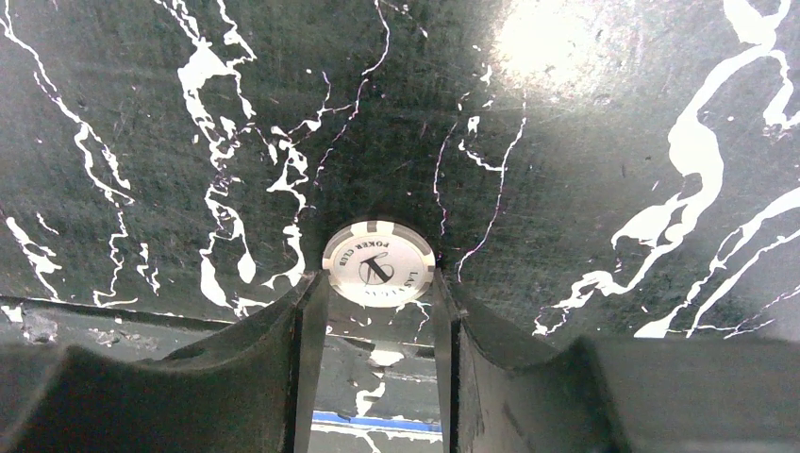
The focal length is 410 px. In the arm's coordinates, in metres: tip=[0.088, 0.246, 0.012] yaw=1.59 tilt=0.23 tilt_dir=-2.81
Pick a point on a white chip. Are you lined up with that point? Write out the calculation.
White chip: at (378, 261)
Going straight down, the gripper lands at: (379, 279)
Error right in the picture ≈ 0.000 m
Error up in the picture ≈ 0.011 m
Picture right, in the arm's axes = (cos(yaw), sin(yaw)) = (cos(1.59), sin(1.59)) = (-0.019, 1.000)
Picture up, in the arm's axes = (-sin(yaw), cos(yaw)) = (-1.000, -0.019)
Move = error right * picture right + error up * picture up = 0.000 * (-0.019, 1.000) + 0.011 * (-1.000, -0.019) = (-0.011, 0.000) m
Target = tip + move = (0.088, 0.246) + (-0.011, 0.000) = (0.077, 0.246) m
Distance to move = sqrt((-0.011)^2 + 0.000^2) = 0.011 m
Lined up (within 0.02 m)? 0.011 < 0.02, so yes
